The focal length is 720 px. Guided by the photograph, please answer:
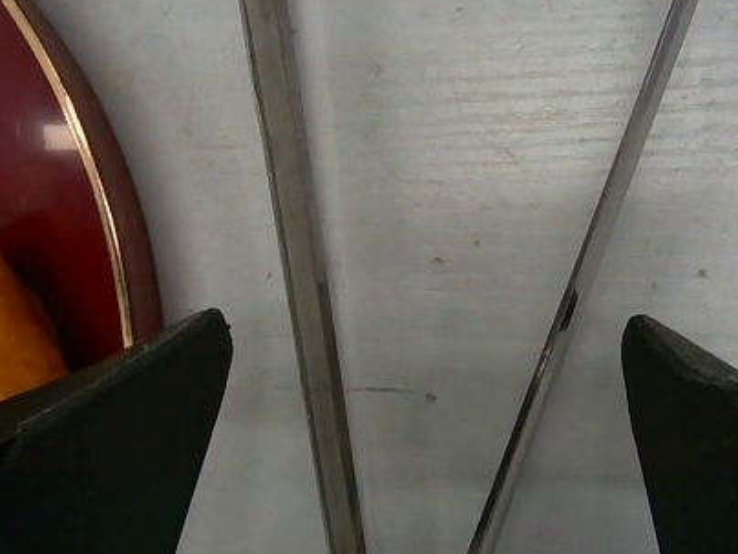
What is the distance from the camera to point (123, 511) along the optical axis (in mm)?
112

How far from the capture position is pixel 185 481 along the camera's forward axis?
0.14m

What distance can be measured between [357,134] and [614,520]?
0.12 metres

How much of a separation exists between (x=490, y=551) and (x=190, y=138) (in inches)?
5.23

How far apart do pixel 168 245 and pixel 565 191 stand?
0.11 m

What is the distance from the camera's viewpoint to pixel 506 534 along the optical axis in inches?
7.15

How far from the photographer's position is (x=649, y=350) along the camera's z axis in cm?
12.9

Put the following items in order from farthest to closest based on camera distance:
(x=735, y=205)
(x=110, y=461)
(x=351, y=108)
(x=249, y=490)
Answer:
(x=249, y=490), (x=351, y=108), (x=735, y=205), (x=110, y=461)

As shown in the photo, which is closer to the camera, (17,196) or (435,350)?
(435,350)

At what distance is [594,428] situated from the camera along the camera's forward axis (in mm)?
172

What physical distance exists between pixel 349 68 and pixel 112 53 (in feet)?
0.22

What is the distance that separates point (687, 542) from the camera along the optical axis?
0.11m

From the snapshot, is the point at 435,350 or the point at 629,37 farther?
the point at 435,350

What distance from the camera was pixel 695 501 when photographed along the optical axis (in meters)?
0.10

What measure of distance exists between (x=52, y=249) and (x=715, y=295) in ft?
0.57

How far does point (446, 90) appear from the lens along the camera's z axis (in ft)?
0.57

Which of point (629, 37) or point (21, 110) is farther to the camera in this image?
point (21, 110)

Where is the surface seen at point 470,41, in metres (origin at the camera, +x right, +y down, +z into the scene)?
(0.025, -0.057, 0.170)

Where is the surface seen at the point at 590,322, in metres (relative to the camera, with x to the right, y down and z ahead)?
(0.054, 0.011, 0.170)

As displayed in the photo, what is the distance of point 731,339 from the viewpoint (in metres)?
0.16

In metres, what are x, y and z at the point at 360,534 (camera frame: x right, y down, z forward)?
(-0.002, 0.068, 0.193)

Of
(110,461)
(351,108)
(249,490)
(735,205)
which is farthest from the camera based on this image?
(249,490)

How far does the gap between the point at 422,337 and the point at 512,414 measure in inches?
1.16
